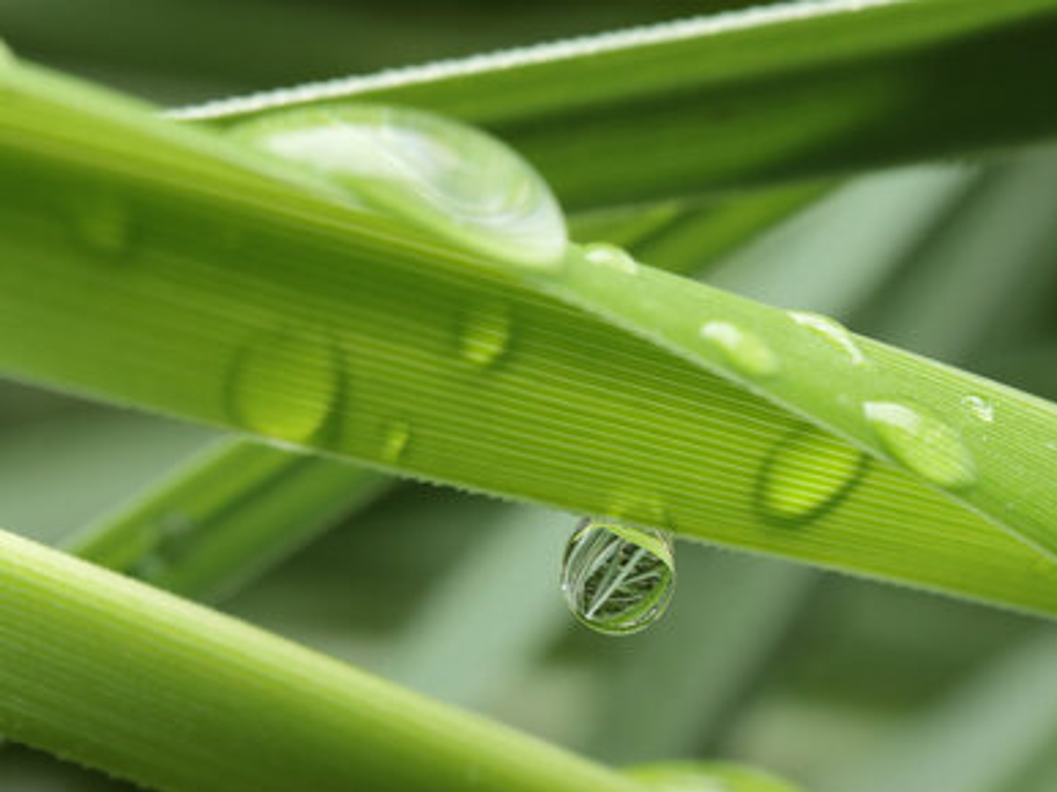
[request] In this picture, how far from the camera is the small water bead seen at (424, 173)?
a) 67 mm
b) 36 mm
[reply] a
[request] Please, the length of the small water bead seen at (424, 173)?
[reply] 10 mm.
